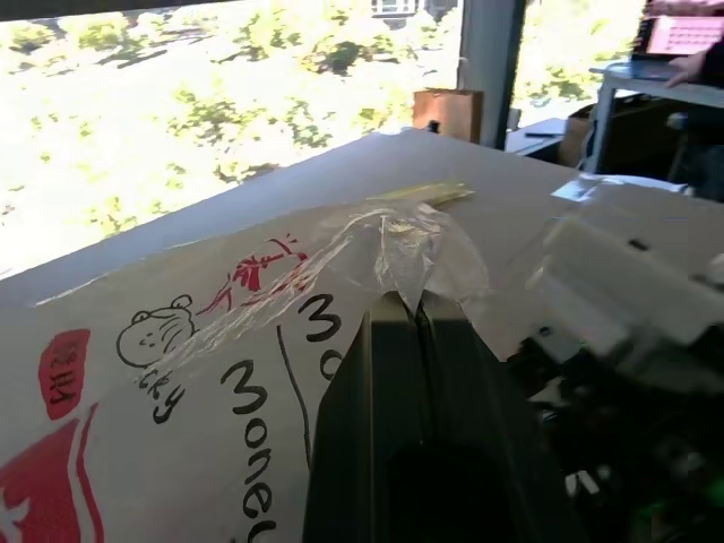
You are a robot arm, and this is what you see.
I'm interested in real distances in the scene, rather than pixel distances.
The spot at <381, 229> and the spot at <264, 497> sit about 0.073 m from each other.
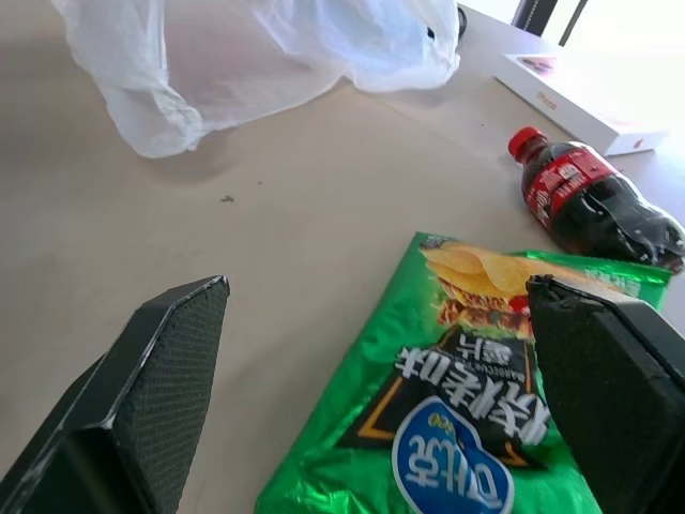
The spot at <146, 125> and the spot at <538, 432> sit about 0.277 m from each other.
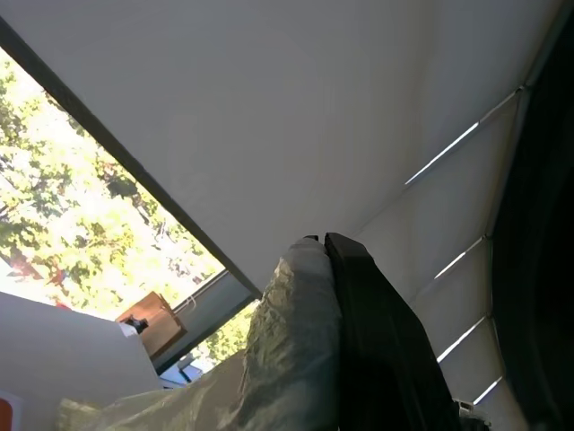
The spot at <289, 268> and the spot at <325, 360> sit about 0.023 m from each other.
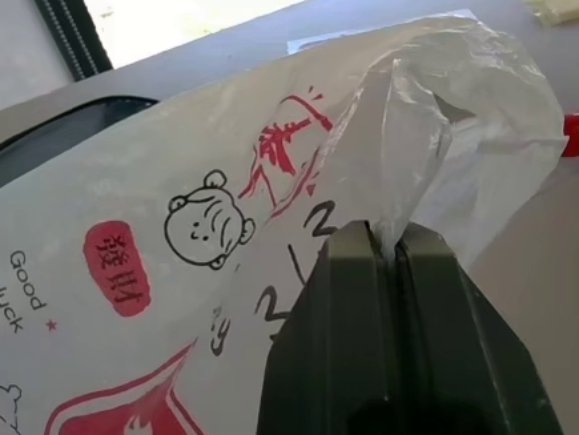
The spot at <64, 76> and the spot at <357, 44> sit about 1.089 m from each other.
